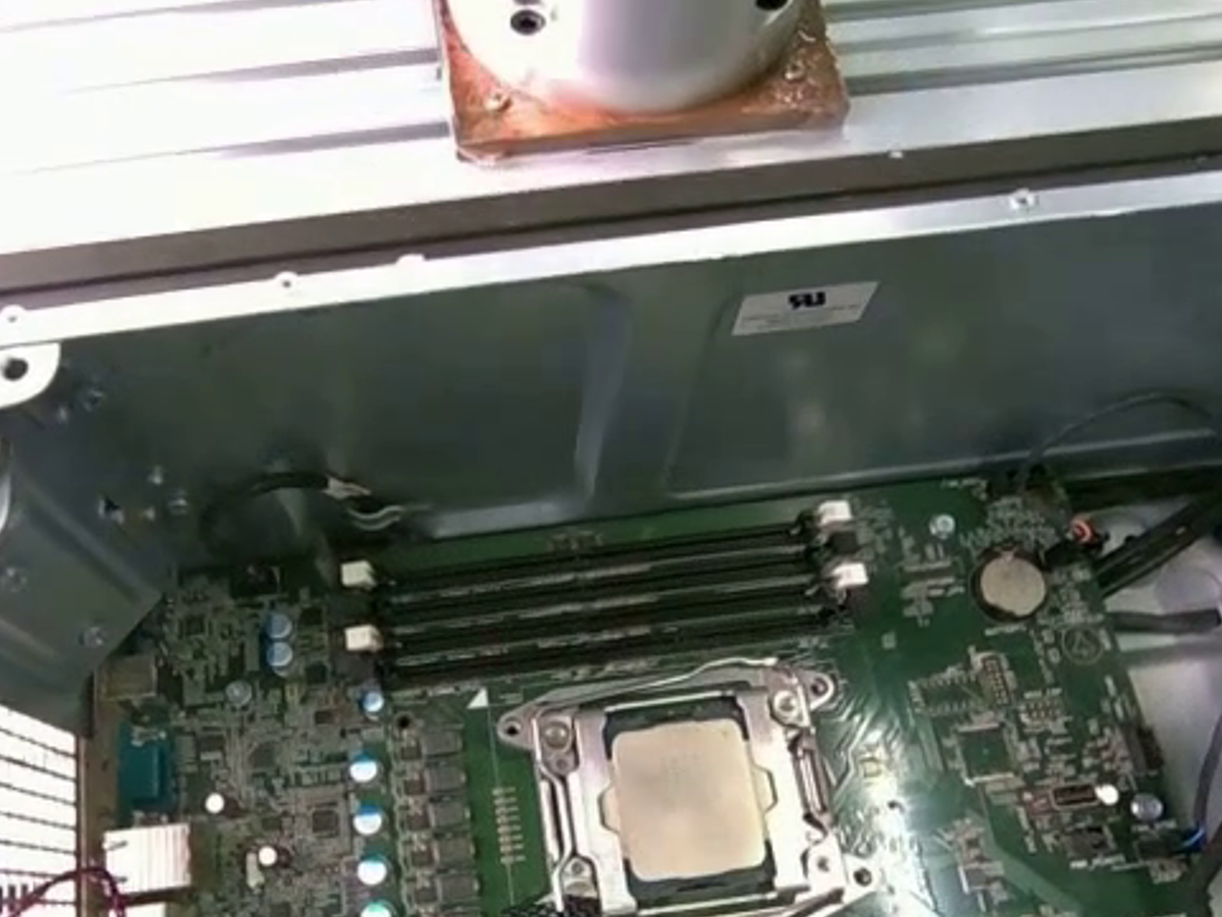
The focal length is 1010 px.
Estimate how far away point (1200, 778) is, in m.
0.30
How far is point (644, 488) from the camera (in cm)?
31.1
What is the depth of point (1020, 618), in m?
0.31
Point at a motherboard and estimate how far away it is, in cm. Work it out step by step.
Location: (837, 725)
Edge pixels: (99, 712), (1178, 826)
Span in pixels = sqrt((1178 - 99)^2 + (826 - 712)^2) = 1085 px
True span ≈ 31.3 cm
Depth = focal length * true span / span in pixels = 1010 * 31.3 / 1085 = 29.1 cm
